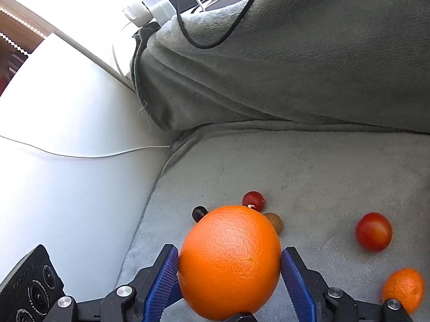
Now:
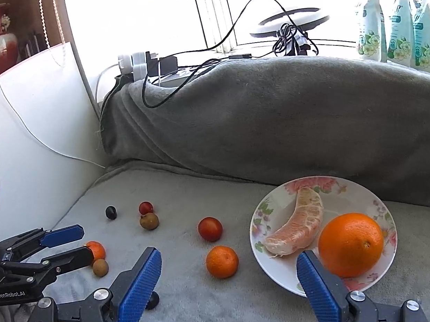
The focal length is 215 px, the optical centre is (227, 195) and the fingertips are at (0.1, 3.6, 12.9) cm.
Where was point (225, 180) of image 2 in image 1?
[358, 131]
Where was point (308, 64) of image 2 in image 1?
out of view
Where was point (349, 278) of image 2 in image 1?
out of view
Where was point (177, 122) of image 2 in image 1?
[265, 58]
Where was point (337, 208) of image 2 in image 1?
out of view
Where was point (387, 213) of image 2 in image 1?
out of view
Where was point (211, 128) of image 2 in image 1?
[334, 58]
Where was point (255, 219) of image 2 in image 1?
out of view
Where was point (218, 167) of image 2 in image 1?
[345, 115]
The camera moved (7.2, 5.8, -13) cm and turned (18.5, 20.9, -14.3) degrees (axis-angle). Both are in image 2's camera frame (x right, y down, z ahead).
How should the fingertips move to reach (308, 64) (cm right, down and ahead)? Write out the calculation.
Match in image 1: out of view, so can't triangulate
Depth by eye ≈ 20.7 cm
Right of the camera ≈ 9.7 cm
Down from the camera ≈ -15.6 cm
Offset = (right, down, depth) - fingertips = (9.7, -15.6, 20.7) - (0.1, 3.6, 12.9) = (9.6, -19.2, 7.8) cm
Would closing now pinch that exact spot? no
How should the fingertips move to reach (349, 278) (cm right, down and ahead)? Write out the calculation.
Match in image 1: out of view, so can't triangulate
Depth by eye ≈ 18.1 cm
Right of the camera ≈ 12.4 cm
Down from the camera ≈ 8.4 cm
Offset = (right, down, depth) - fingertips = (12.4, 8.4, 18.1) - (0.1, 3.6, 12.9) = (12.3, 4.8, 5.2) cm
Would closing now pinch that exact spot? no
